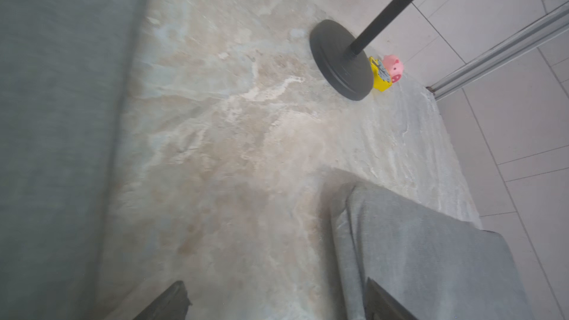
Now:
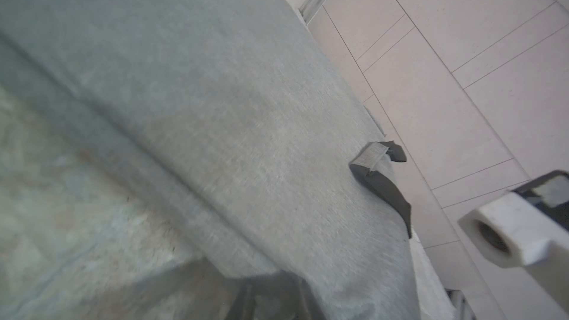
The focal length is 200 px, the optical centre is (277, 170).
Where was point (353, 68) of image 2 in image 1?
[489, 173]
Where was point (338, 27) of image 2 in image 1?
[480, 121]
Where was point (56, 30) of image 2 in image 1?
out of view
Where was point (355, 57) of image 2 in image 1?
[497, 162]
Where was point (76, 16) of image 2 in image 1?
out of view
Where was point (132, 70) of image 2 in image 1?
out of view
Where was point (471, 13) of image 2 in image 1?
out of view
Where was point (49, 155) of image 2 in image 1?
out of view
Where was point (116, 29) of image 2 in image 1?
out of view
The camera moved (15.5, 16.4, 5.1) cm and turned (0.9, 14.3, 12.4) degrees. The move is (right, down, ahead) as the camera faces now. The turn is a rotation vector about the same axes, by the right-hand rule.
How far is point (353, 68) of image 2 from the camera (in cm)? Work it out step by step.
Same point in image 1: (489, 173)
Lens distortion: small, but non-square pixels can throw off triangulation
Estimated depth ≈ 50.0 cm
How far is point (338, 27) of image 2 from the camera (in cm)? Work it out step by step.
Same point in image 1: (480, 121)
Lens distortion: small, but non-square pixels can throw off triangulation
Estimated depth ≈ 52.0 cm
